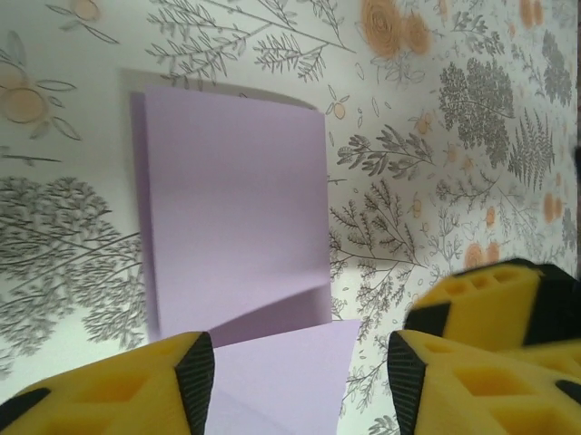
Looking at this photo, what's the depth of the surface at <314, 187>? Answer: 19.7 centimetres
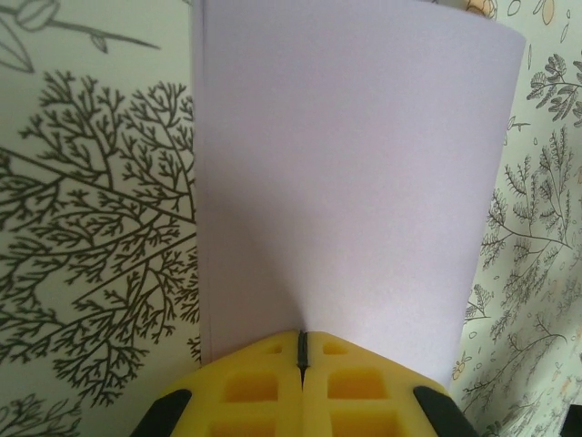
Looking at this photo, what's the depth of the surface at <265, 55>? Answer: 7.1 centimetres
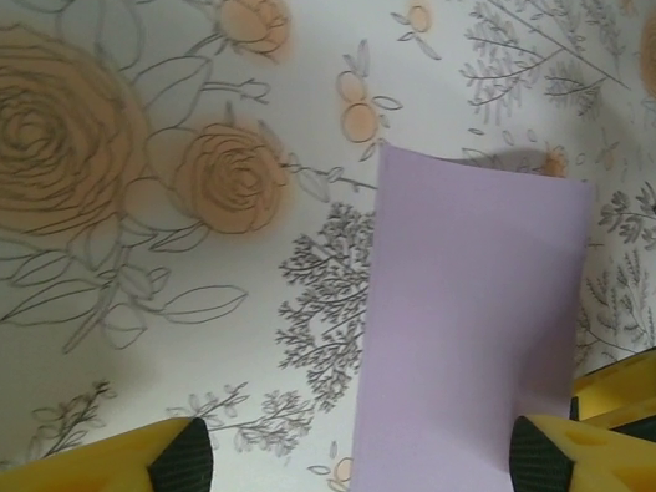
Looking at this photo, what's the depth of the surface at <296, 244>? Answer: 13.0 centimetres
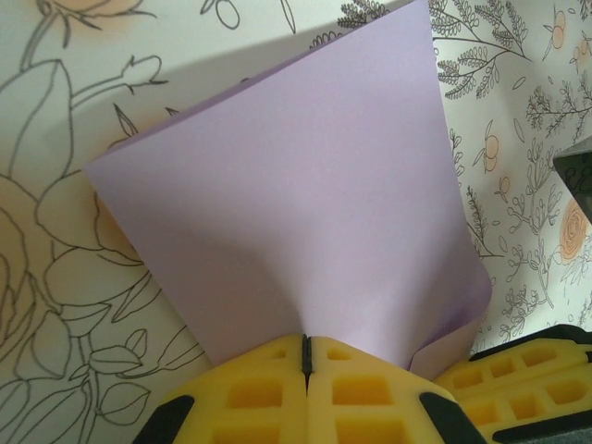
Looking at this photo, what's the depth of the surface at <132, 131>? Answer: 6.5 centimetres
